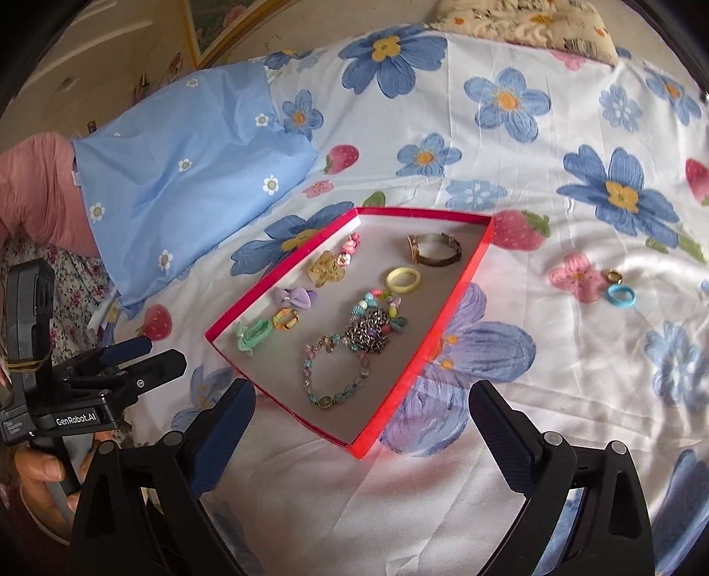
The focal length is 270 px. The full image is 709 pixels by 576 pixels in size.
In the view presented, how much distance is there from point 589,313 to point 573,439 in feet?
0.457

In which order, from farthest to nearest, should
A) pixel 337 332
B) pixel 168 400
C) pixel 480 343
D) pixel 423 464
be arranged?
pixel 168 400 → pixel 337 332 → pixel 480 343 → pixel 423 464

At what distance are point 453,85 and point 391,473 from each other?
2.104 feet

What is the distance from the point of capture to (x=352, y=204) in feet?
1.718

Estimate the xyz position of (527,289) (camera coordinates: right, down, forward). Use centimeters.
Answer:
(17.1, -1.5, 24.1)

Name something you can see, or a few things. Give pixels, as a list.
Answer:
- small gold ring (614,276)
- beaded bracelet (336,375)

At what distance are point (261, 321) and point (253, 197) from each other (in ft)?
1.449

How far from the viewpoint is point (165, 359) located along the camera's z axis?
0.140 m

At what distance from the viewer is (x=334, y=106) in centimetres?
57.8

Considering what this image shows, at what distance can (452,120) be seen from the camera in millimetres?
460

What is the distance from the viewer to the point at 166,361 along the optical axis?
0.462ft

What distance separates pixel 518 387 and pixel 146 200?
836 mm

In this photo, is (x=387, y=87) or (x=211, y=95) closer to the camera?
(x=387, y=87)

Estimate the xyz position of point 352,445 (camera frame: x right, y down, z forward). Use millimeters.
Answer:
(-4, 80, 139)

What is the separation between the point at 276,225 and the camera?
52.6 centimetres

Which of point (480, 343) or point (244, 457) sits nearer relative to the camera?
point (244, 457)

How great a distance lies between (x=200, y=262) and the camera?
490 mm

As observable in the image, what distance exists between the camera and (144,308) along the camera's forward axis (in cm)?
42.7
